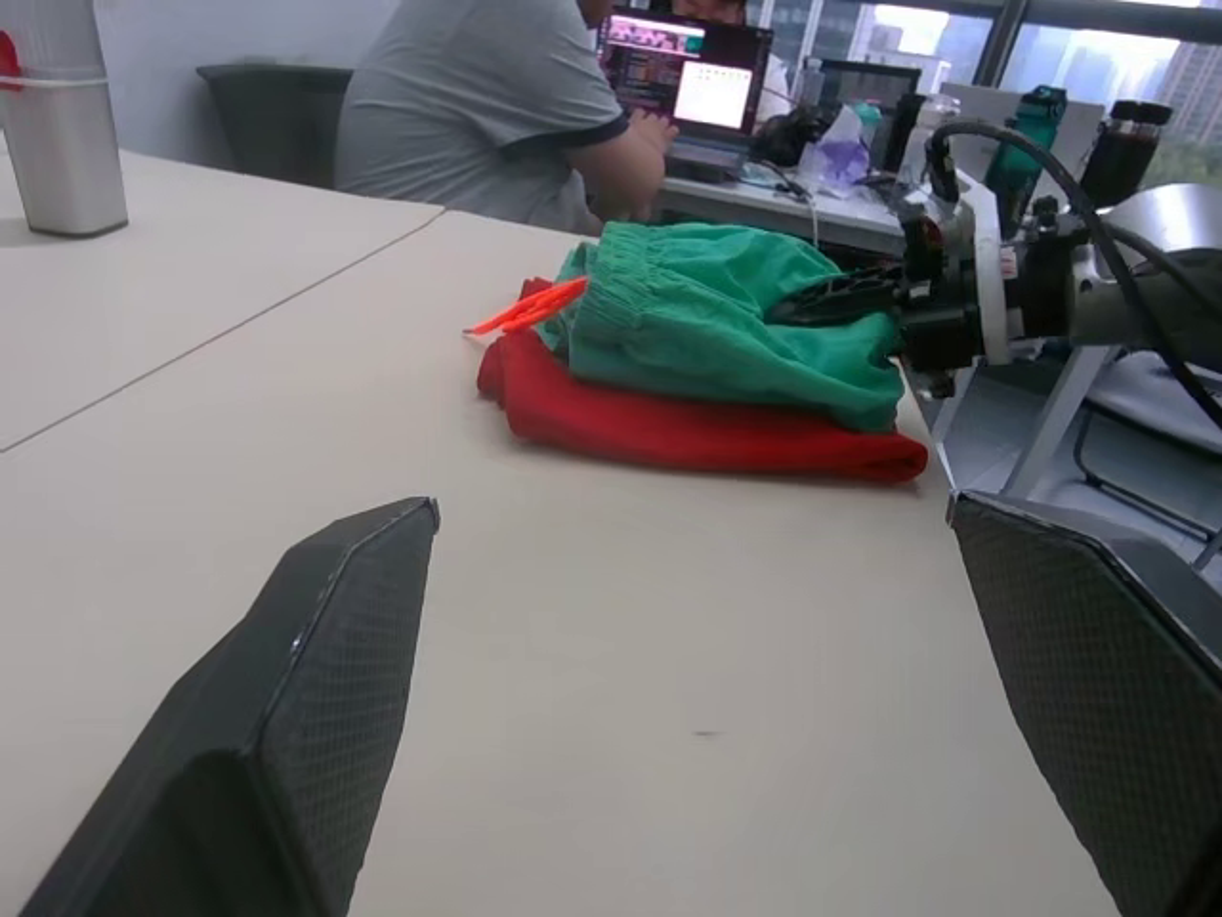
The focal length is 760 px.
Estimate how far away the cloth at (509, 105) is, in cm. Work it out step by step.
True size ~ 34.5 cm
Edge pixels: (353, 77), (626, 126)
Size in pixels = sqrt((626 - 353)**2 + (126 - 77)**2) = 277 px
Distance from the camera = focal length * true size / size in pixels = 760 * 34.5 / 277 = 94.7 cm
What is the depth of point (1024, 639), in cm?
8.3
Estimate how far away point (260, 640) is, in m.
0.064
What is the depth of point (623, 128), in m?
0.956
